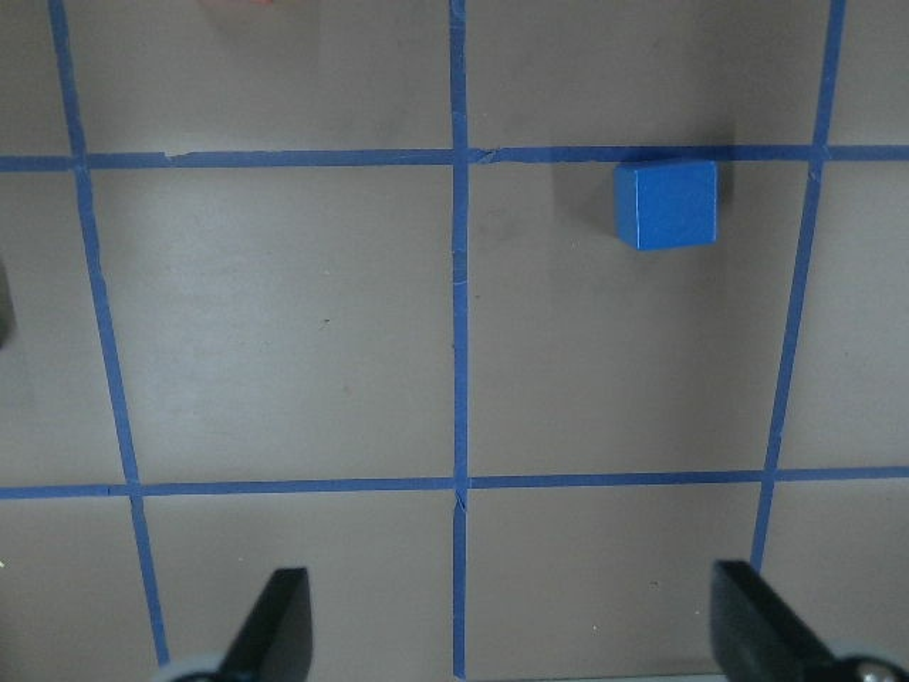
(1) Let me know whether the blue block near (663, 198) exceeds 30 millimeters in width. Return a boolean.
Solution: true
